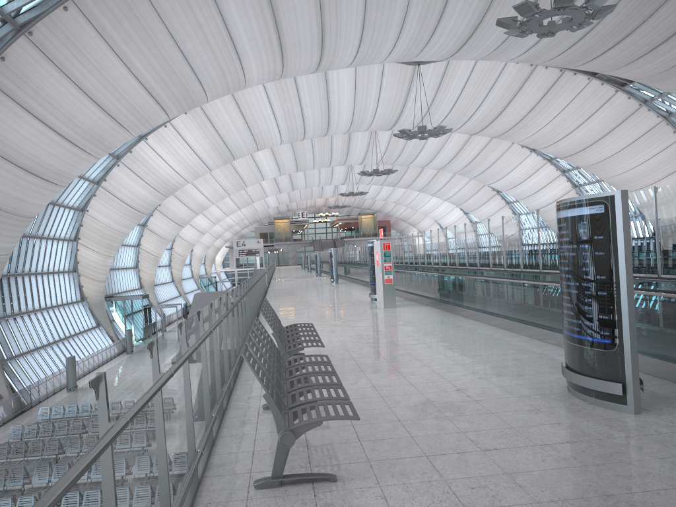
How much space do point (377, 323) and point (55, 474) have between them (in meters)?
10.6

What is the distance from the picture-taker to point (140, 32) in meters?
23.0

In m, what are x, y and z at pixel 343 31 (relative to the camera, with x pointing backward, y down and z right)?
(-26.78, -10.16, 0.26)

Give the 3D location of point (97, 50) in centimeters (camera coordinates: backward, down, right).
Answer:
(-2286, -793, -940)

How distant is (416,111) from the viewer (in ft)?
149

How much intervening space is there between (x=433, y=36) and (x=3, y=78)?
748 inches

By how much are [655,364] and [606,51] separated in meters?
28.9

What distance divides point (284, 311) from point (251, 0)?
14.0 m

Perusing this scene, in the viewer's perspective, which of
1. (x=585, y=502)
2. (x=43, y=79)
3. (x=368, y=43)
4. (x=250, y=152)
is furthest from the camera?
(x=250, y=152)

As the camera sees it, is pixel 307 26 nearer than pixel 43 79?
No

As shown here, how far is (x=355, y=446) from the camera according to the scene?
449 cm

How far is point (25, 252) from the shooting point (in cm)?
3391

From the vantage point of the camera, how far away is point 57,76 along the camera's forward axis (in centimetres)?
2300

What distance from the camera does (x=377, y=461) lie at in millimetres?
4152

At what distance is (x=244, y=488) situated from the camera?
3790 mm

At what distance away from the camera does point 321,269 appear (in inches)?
2170

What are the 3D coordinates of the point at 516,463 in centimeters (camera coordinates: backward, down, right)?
(-395, 142, 120)

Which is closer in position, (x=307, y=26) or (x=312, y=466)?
(x=312, y=466)

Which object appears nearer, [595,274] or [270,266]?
[595,274]

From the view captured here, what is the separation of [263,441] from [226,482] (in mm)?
852

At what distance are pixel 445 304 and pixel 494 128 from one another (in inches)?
1478

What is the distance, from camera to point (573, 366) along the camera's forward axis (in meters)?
5.53

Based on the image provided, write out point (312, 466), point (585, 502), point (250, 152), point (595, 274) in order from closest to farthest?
point (585, 502) → point (312, 466) → point (595, 274) → point (250, 152)
